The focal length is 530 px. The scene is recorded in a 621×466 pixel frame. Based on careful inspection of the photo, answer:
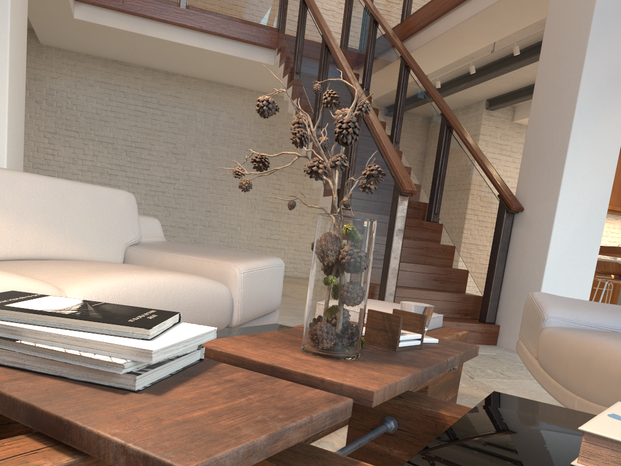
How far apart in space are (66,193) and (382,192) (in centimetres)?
232

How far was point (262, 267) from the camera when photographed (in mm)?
2395

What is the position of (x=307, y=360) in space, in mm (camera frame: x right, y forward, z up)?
(-5, 985, -239)

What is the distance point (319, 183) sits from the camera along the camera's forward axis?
5.28 meters

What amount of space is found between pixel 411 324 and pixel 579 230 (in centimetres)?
297

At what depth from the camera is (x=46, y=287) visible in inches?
60.2

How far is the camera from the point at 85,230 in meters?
2.43

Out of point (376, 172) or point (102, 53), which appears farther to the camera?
point (102, 53)

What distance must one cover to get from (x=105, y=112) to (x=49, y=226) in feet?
21.3

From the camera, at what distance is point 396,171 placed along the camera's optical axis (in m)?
3.82

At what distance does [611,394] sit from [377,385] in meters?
0.92

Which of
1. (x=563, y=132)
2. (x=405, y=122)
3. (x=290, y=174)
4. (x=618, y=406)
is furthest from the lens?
(x=290, y=174)

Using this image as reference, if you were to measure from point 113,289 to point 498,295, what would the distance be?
314 centimetres

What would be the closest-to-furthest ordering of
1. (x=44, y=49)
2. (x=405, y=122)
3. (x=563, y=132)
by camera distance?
(x=563, y=132) < (x=405, y=122) < (x=44, y=49)

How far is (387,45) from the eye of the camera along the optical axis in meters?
6.52

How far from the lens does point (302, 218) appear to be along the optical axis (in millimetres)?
9254

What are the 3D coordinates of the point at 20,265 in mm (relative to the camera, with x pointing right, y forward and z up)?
(-1010, 1864, -114)

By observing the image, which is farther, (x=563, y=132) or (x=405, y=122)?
(x=405, y=122)

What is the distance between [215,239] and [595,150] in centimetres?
613

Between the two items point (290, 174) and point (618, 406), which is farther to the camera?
point (290, 174)

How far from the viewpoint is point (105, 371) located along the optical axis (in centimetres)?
67

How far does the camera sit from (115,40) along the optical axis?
7423mm

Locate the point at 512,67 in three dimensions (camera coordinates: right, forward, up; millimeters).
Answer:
(2362, 6694, 1900)
